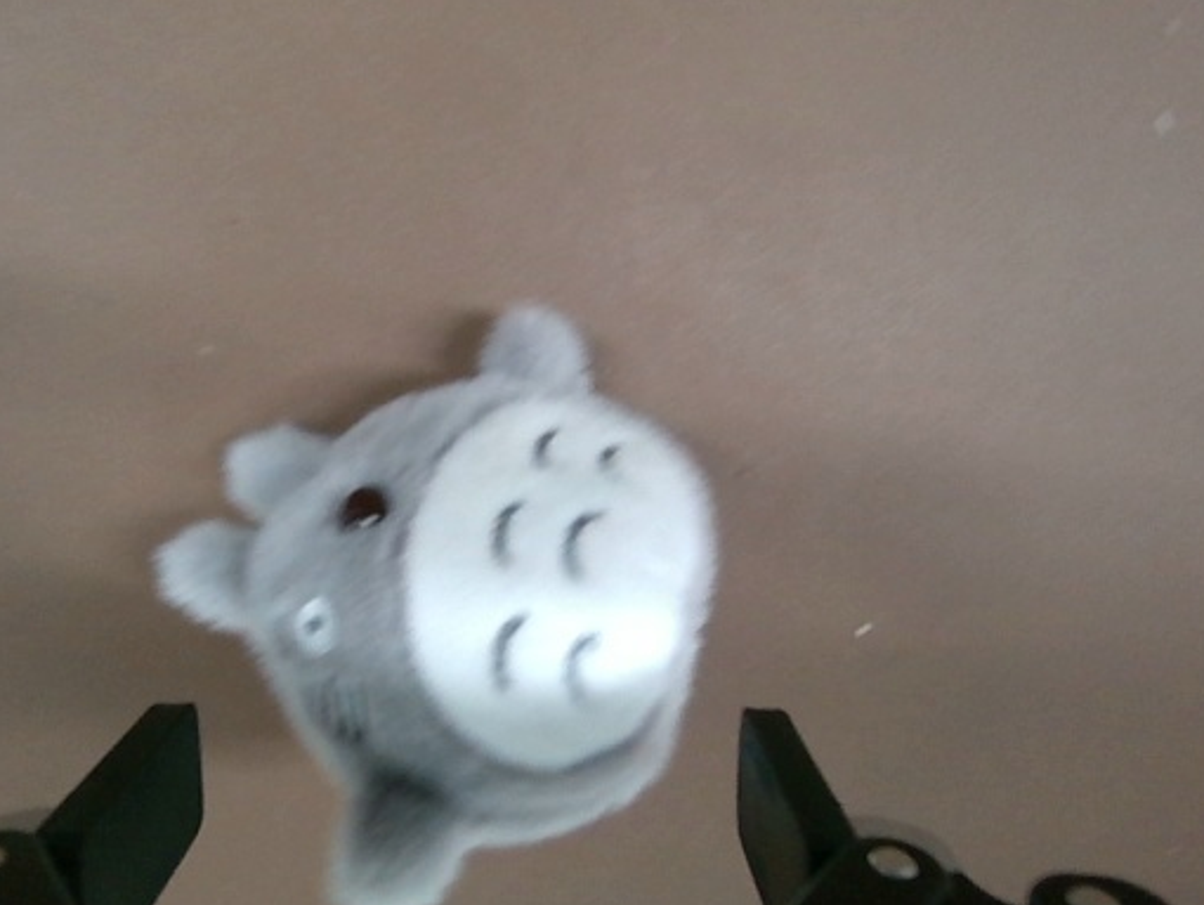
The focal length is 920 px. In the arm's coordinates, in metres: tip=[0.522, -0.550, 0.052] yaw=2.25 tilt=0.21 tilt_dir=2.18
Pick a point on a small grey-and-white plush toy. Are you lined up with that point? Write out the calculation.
Small grey-and-white plush toy: pixel (463, 591)
Where the gripper would land: (469, 760)
Gap right in the picture ≈ -0.001 m
Gap up in the picture ≈ 0.033 m
Picture right, in the arm's axes = (cos(yaw), sin(yaw)) = (cos(2.25), sin(2.25)) = (-0.628, 0.778)
Picture up, in the arm's axes = (-sin(yaw), cos(yaw)) = (-0.778, -0.628)
Move = gap right × picture right + gap up × picture up = -0.001 × (-0.628, 0.778) + 0.033 × (-0.778, -0.628) = (-0.025, -0.022) m
Target = tip + move = (0.522, -0.550) + (-0.025, -0.022) = (0.497, -0.572) m
Distance to move = √((-0.025)² + (-0.022)²) = 0.033 m
Lined up (within 0.02 m)? 0.033 ≥ 0.02, so no
